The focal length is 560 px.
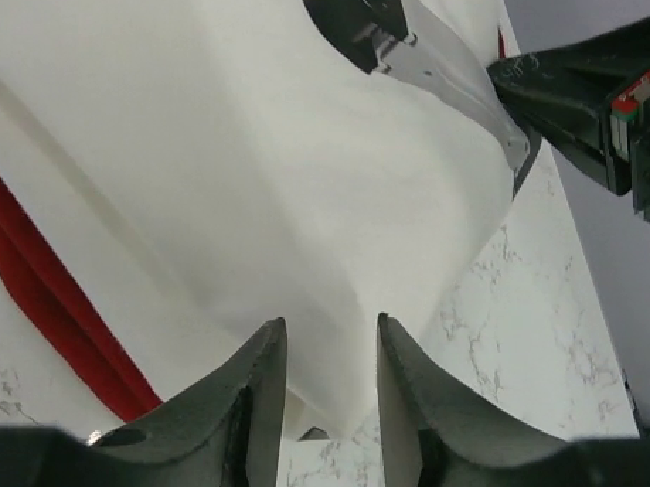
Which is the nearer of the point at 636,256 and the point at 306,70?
the point at 306,70

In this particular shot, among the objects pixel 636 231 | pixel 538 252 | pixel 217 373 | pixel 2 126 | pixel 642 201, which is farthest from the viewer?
pixel 636 231

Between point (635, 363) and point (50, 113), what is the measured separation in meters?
0.53

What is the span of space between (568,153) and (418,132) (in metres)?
0.09

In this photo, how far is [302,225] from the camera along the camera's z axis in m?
0.17

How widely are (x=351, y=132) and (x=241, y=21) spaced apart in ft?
0.16

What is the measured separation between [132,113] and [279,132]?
0.142 ft

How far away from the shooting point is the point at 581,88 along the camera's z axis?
0.24m

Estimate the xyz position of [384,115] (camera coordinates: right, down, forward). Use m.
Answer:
(0.021, -0.045, 0.198)

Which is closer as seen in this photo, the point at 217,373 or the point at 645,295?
the point at 217,373

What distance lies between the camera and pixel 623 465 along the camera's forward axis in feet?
0.10

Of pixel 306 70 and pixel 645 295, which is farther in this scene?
pixel 645 295

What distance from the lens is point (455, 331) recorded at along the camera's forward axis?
323 millimetres

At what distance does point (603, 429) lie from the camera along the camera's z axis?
0.42 metres

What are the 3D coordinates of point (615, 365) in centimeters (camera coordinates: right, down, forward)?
(23.4, 9.9, 43.6)

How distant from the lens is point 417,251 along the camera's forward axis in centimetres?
20.0

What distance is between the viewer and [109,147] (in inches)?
6.53

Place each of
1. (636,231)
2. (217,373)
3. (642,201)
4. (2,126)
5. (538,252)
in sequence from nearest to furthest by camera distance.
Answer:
1. (217,373)
2. (2,126)
3. (642,201)
4. (538,252)
5. (636,231)

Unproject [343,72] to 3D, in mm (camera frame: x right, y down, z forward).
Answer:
(6, -58, 190)

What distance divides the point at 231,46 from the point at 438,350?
0.691 feet

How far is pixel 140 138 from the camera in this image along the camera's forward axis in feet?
0.55

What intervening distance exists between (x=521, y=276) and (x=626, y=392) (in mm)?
170

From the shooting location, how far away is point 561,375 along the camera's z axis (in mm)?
386
